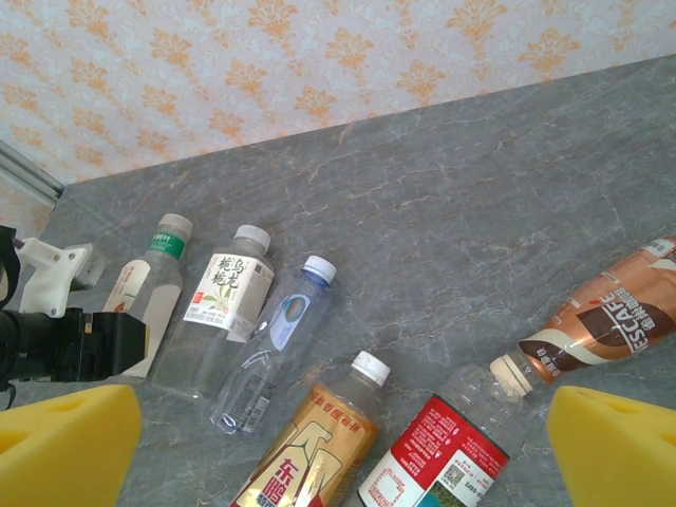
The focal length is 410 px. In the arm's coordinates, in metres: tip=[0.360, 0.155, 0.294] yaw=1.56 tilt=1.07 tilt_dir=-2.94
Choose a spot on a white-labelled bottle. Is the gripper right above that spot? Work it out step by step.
White-labelled bottle: pixel (222, 301)
Going straight down, the gripper lands at: (467, 479)
Error right in the image ~ -0.218 m
Error up in the image ~ 0.164 m
Image right, in the arm's axes = (cos(yaw), sin(yaw)) = (cos(1.56), sin(1.56)) = (0.011, 1.000)
Image up, in the arm's axes = (-sin(yaw), cos(yaw)) = (-1.000, 0.011)
Move = error right * image right + error up * image up = -0.218 * (0.011, 1.000) + 0.164 * (-1.000, 0.011) = (-0.166, -0.216) m
Target = tip + move = (0.360, 0.155) + (-0.166, -0.216) = (0.194, -0.061) m
Distance to move = sqrt((-0.166)**2 + (-0.216)**2) = 0.272 m
Lined up (within 0.02 m)? 0.272 >= 0.02, so no
